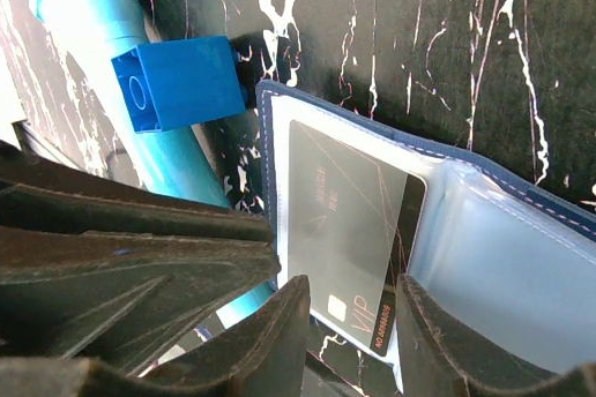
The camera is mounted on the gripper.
In 'from the camera, the blue toy brick @ (177,83) is on the ___ of the cyan toy microphone', which option is correct, right or left? Format: JSON
=> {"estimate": "right"}
Which direction, left or right, would the cyan toy microphone need to go to end up on the other side of the blue toy brick @ (177,83) as seen by the camera? Format: JSON
=> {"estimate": "right"}
Which is nearer to bumping into the top border of the picture: the cyan toy microphone or the blue toy brick @ (177,83)? Format: JSON
=> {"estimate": "the cyan toy microphone"}
Looking from the bottom of the picture upward, is the cyan toy microphone seen later than the blue toy brick @ (177,83)? Format: JSON
=> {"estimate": "yes"}
